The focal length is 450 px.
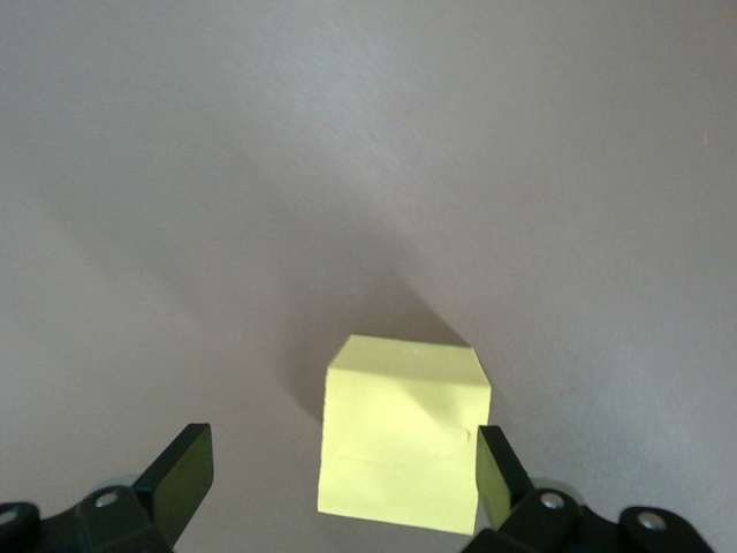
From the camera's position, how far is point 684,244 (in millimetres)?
208

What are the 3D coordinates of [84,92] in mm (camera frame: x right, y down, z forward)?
(-151, -99, 233)

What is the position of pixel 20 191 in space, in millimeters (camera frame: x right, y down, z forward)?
(-193, -49, 243)

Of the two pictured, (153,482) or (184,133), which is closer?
(153,482)

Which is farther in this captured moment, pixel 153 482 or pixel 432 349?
pixel 432 349

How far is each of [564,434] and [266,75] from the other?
23.4 centimetres

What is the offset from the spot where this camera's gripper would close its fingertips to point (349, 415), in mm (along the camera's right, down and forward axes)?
(2, -11, 6)

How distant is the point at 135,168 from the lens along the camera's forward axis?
9.21 inches

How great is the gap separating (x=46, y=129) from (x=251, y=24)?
0.125m

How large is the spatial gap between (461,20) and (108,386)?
267 millimetres

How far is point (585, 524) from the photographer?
0.329 ft

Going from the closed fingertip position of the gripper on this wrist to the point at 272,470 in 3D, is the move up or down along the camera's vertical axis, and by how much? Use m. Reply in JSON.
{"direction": "down", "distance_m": 0.041}

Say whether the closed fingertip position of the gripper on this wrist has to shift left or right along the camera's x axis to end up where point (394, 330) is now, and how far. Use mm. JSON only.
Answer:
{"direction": "right", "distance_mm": 22}

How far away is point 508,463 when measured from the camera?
12.3 cm

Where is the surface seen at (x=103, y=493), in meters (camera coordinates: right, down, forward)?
(-0.064, 0.050, 0.105)

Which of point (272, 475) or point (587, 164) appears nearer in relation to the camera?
point (587, 164)

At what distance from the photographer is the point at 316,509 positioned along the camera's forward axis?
24.4 centimetres

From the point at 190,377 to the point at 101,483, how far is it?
8.8cm

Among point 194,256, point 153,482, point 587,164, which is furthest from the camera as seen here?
point 194,256

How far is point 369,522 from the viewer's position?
242 millimetres

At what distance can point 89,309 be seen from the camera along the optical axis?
24.6 cm

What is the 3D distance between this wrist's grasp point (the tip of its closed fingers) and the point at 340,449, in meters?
0.008

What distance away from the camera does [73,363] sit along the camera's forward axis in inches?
9.86

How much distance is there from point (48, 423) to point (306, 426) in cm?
15.4

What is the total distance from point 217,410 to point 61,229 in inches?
5.13

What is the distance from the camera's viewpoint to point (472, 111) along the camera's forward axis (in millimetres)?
212

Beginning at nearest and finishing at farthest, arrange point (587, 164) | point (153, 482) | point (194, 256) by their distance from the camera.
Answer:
1. point (153, 482)
2. point (587, 164)
3. point (194, 256)
